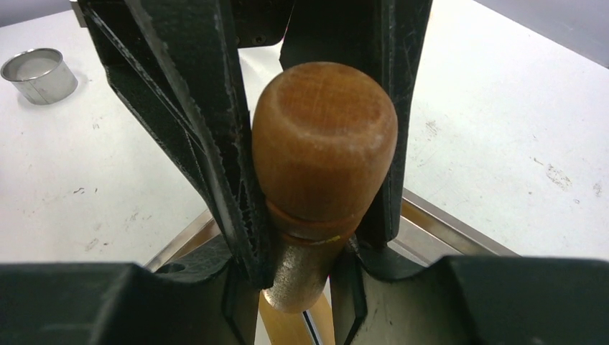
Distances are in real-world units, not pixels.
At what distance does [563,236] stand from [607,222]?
0.149ft

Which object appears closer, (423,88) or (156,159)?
(156,159)

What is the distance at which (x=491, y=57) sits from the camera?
1.311ft

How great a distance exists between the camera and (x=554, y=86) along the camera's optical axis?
36.6 cm

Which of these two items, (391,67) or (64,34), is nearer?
(391,67)

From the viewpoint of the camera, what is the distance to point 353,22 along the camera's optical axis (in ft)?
0.239

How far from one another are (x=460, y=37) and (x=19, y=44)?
60.8cm

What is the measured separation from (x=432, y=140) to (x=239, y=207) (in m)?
0.295

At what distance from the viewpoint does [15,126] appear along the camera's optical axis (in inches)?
13.13

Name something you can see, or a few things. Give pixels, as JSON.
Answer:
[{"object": "small shiny metal ring", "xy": [39, 73]}]

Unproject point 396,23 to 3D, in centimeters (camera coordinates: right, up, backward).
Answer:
(2.0, 3.2, -6.6)

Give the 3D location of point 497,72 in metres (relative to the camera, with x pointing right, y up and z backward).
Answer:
(0.242, 0.124, -0.382)

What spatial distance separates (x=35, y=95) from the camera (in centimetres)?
34.2

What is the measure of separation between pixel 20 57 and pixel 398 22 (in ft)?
1.505

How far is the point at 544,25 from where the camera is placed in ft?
1.481

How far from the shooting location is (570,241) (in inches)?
9.91

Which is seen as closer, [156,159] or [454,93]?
[156,159]

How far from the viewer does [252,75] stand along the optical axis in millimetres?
381
